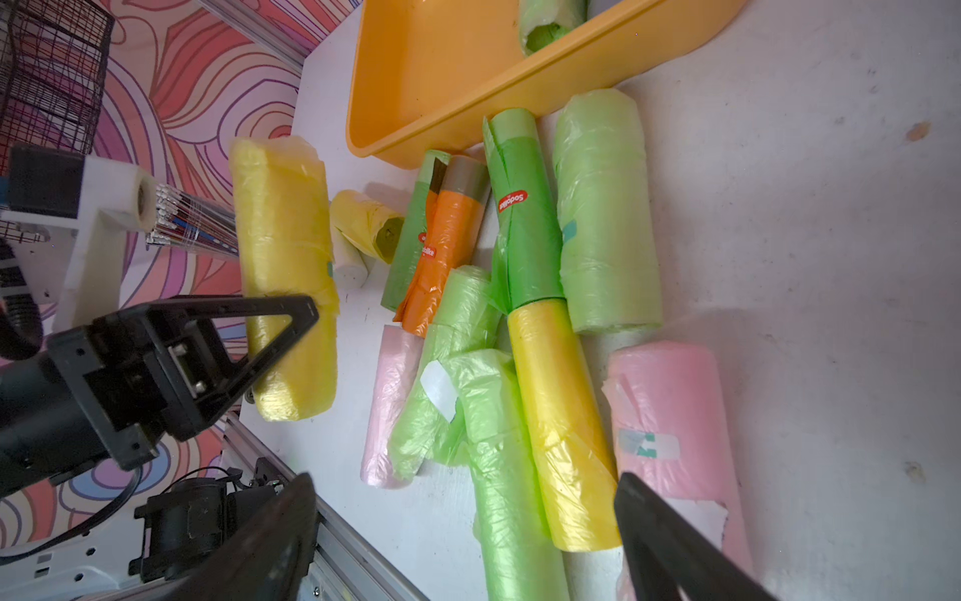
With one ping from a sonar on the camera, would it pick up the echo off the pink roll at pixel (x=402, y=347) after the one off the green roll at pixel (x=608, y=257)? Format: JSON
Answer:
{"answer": "yes"}
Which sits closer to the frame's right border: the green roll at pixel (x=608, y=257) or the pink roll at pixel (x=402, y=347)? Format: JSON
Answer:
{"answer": "the green roll"}
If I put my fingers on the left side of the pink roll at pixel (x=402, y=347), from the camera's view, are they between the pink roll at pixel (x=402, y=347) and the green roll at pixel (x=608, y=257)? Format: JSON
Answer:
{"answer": "no"}
